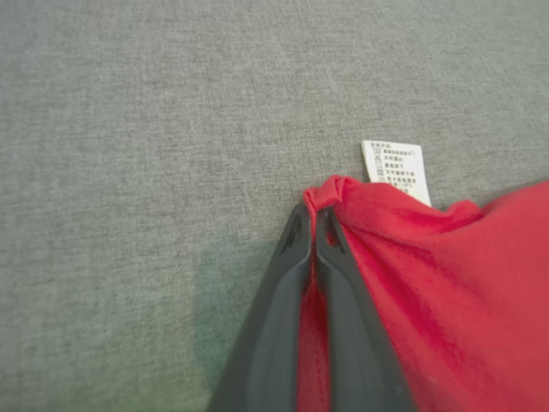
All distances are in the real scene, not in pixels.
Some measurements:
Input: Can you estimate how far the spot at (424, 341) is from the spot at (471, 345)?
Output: ~1.6 cm
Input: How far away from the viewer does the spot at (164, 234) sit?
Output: Close to 9.1 cm.
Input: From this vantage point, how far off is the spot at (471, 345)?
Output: It's 8.7 cm away.
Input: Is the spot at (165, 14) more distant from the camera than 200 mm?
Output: No
